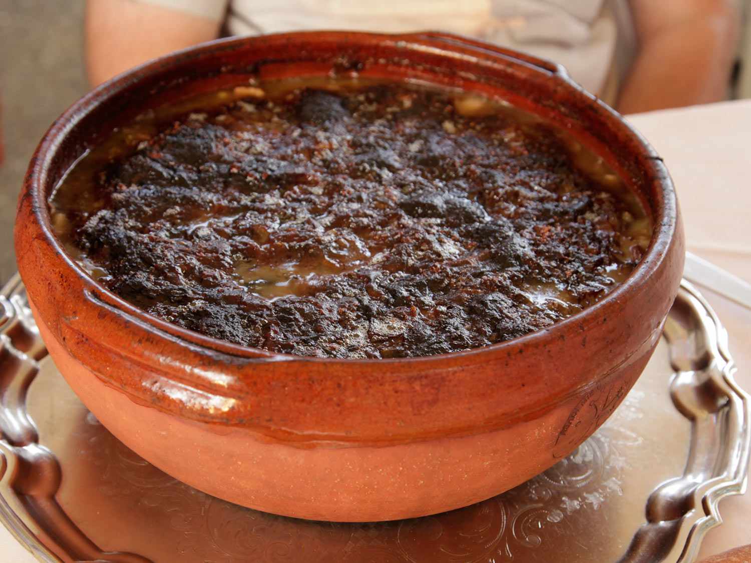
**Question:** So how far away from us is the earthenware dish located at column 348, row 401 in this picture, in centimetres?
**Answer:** From where the picture was taken, the earthenware dish located at column 348, row 401 is about 42.0 centimetres away.

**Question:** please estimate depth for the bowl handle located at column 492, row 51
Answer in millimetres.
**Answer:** Looking through the camera, the bowl handle located at column 492, row 51 is about 617 millimetres away.

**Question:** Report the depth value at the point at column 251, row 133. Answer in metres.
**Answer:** The point at column 251, row 133 sits 0.590 metres from the camera.

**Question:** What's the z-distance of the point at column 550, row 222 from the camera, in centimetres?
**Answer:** The point at column 550, row 222 is at a depth of 53.4 centimetres.

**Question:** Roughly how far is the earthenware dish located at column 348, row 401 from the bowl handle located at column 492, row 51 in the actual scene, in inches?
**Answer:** The vector from the earthenware dish located at column 348, row 401 to the bowl handle located at column 492, row 51 has a length of 10.5 inches.

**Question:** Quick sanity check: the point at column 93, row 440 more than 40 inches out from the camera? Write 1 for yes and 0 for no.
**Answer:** 0

